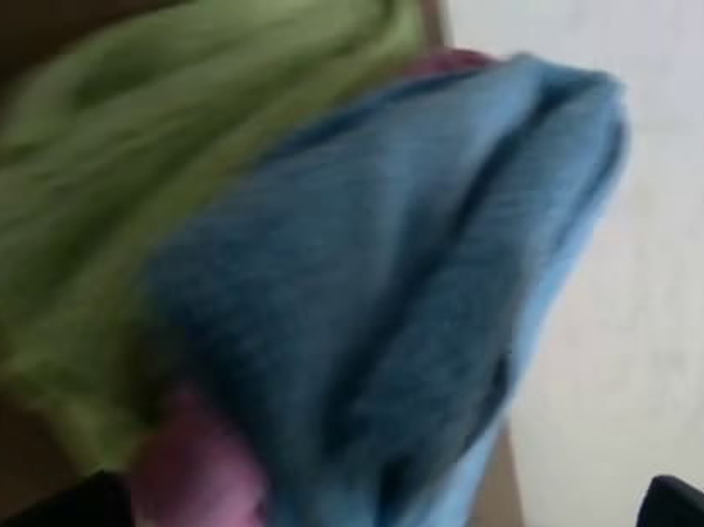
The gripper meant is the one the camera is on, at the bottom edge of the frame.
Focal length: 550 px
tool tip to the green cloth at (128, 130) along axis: 4.9 cm
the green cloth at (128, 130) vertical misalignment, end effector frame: 5.5 cm up
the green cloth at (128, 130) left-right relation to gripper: left
